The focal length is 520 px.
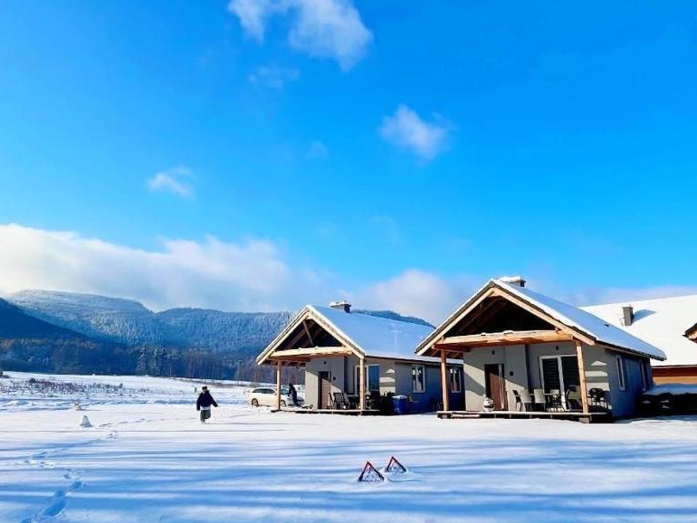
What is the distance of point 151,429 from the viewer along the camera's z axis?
55.2 ft

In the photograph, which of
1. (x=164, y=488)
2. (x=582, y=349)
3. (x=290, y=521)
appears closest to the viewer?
(x=290, y=521)

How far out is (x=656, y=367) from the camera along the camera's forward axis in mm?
28307

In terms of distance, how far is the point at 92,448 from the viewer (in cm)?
1141

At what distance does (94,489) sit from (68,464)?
99.7 inches

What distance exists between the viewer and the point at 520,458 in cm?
932

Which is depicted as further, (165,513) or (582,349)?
(582,349)

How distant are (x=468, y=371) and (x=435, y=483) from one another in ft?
52.2

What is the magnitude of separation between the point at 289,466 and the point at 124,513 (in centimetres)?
330

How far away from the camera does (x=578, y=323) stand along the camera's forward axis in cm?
1866

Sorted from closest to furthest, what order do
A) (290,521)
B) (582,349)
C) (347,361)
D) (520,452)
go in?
(290,521) → (520,452) → (582,349) → (347,361)

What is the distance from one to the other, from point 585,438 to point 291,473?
8.19m

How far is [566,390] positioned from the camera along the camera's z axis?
66.1 ft

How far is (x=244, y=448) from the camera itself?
11251mm

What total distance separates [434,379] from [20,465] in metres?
23.3

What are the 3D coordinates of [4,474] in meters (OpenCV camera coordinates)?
(-5.00, 3.11, 7.90)

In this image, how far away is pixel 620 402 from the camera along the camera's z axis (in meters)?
20.3

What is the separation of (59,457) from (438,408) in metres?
21.4

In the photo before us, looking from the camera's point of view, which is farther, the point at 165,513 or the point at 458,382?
the point at 458,382

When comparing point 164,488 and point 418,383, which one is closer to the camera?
point 164,488

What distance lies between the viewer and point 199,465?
8.84m

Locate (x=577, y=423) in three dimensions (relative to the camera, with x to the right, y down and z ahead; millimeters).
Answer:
(7567, 5381, 17242)

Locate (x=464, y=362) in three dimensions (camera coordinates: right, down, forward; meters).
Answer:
(5.05, 4.37, 22.59)
